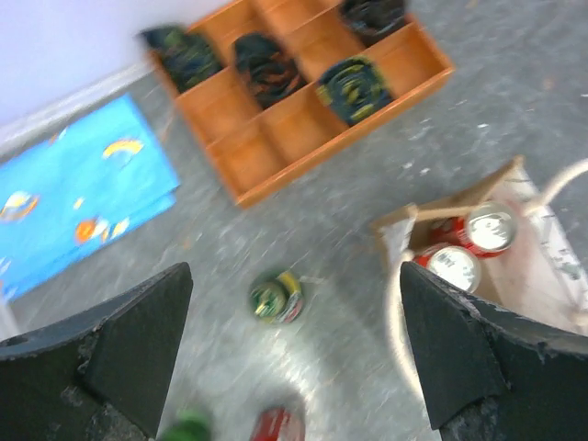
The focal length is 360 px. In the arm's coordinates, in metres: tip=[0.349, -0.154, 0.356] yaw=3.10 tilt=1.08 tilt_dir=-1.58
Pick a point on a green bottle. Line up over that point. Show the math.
Green bottle: pixel (193, 427)
Spot straight below the gripper: (309, 283)
Gap right in the image: about -0.145 m
Gap up in the image: about -0.175 m
Image right, in the arm's axes = (cos(yaw), sin(yaw)) = (cos(3.10), sin(3.10)) = (-0.999, 0.042)
Image up, in the arm's axes = (-sin(yaw), cos(yaw)) = (-0.042, -0.999)
Move = gap right * image right + gap up * image up = -0.145 * (-0.999, 0.042) + (-0.175) * (-0.042, -0.999) = (0.152, 0.169) m
New position = tip + move = (0.349, -0.154) + (0.152, 0.169) = (0.501, 0.015) m
Distance to move = sqrt(0.152^2 + 0.169^2) = 0.227 m
Already lined up (within 0.02 m)? 0.227 >= 0.02, so no
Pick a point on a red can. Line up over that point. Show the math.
Red can: pixel (487, 231)
Spot straight below the gripper: (309, 283)
Gap right in the image: about 0.190 m
Gap up in the image: about 0.050 m
Image right, in the arm's axes = (cos(yaw), sin(yaw)) = (cos(3.10), sin(3.10)) = (-0.999, 0.042)
Image up, in the arm's axes = (-sin(yaw), cos(yaw)) = (-0.042, -0.999)
Move = gap right * image right + gap up * image up = 0.190 * (-0.999, 0.042) + 0.050 * (-0.042, -0.999) = (-0.192, -0.042) m
New position = tip + move = (0.349, -0.154) + (-0.192, -0.042) = (0.157, -0.196) m
Distance to move = sqrt((-0.192)^2 + (-0.042)^2) = 0.197 m
Already lined up (within 0.02 m)? 0.197 >= 0.02, so no
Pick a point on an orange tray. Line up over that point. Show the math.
Orange tray: pixel (260, 149)
Spot straight below the gripper: (309, 283)
Gap right in the image: about -0.069 m
Gap up in the image: about 0.190 m
Image right, in the arm's axes = (cos(yaw), sin(yaw)) = (cos(3.10), sin(3.10)) = (-0.999, 0.042)
Image up, in the arm's axes = (-sin(yaw), cos(yaw)) = (-0.042, -0.999)
Move = gap right * image right + gap up * image up = -0.069 * (-0.999, 0.042) + 0.190 * (-0.042, -0.999) = (0.061, -0.193) m
New position = tip + move = (0.349, -0.154) + (0.061, -0.193) = (0.410, -0.347) m
Distance to move = sqrt(0.061^2 + (-0.193)^2) = 0.202 m
Already lined up (within 0.02 m)? 0.202 >= 0.02, so no
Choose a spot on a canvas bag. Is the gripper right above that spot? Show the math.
Canvas bag: pixel (537, 280)
Spot straight below the gripper: (309, 283)
Gap right in the image: about 0.248 m
Gap up in the image: about -0.002 m
Image right, in the arm's axes = (cos(yaw), sin(yaw)) = (cos(3.10), sin(3.10)) = (-0.999, 0.042)
Image up, in the arm's axes = (-sin(yaw), cos(yaw)) = (-0.042, -0.999)
Move = gap right * image right + gap up * image up = 0.248 * (-0.999, 0.042) + (-0.002) * (-0.042, -0.999) = (-0.248, 0.012) m
New position = tip + move = (0.349, -0.154) + (-0.248, 0.012) = (0.101, -0.142) m
Distance to move = sqrt((-0.248)^2 + 0.012^2) = 0.248 m
Lined up (within 0.02 m)? 0.248 >= 0.02, so no
